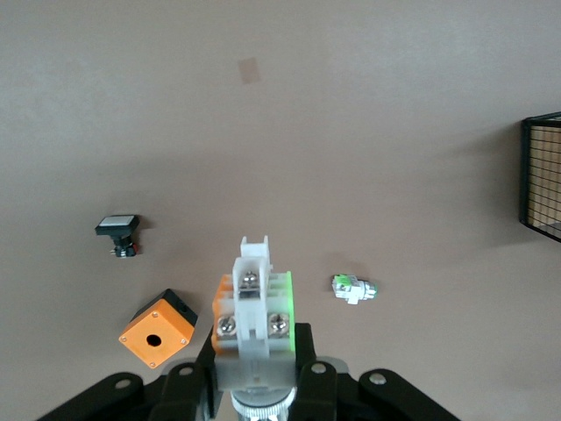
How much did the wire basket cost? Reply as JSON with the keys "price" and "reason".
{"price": null, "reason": "The photo doesn't show what the basket cost."}
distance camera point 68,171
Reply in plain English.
It's roughly 47.2 centimetres from the lens.
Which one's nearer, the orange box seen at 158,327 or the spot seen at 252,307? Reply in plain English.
The spot seen at 252,307, it seems.
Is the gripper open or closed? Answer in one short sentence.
The gripper looks closed, or very nearly so.
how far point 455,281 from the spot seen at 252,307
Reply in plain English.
My estimate is 51.2 centimetres.
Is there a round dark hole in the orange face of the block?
Yes, there is.
